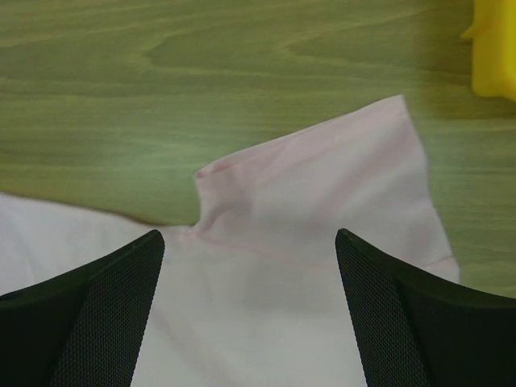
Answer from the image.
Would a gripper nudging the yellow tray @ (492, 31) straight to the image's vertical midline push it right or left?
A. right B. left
B. left

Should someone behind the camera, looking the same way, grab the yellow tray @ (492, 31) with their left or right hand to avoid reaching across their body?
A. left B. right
B. right

